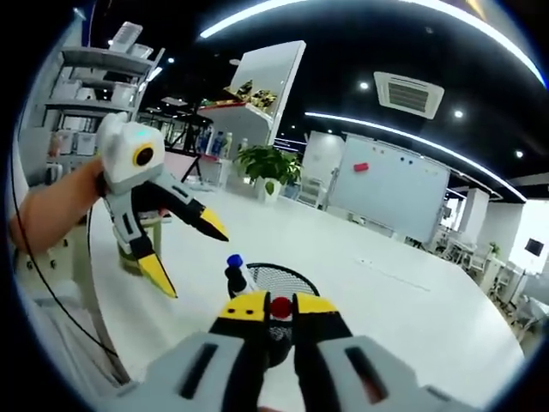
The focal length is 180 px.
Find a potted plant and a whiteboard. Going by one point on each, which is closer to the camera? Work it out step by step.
Potted plant: pixel (273, 167), depth ≈ 91.0 cm
Whiteboard: pixel (401, 189), depth ≈ 112.5 cm
Comparison: 91.0 < 112.5
Closer: potted plant
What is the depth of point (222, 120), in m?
1.320
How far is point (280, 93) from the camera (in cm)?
117.1
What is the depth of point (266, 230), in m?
0.580
